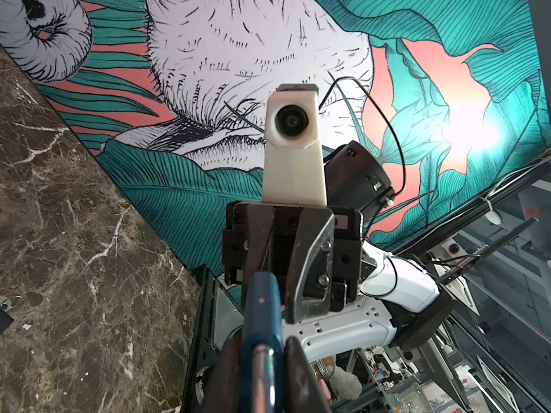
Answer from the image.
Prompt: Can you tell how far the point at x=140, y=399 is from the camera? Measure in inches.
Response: That's 13.8 in.

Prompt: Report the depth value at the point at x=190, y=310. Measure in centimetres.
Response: Looks like 55.3 cm.

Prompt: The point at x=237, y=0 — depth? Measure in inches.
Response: Roughly 21.4 in from the viewpoint.

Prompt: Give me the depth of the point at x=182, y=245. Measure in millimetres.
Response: The point at x=182, y=245 sits about 702 mm away.

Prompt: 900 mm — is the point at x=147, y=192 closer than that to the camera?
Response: yes

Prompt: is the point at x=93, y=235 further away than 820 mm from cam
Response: no

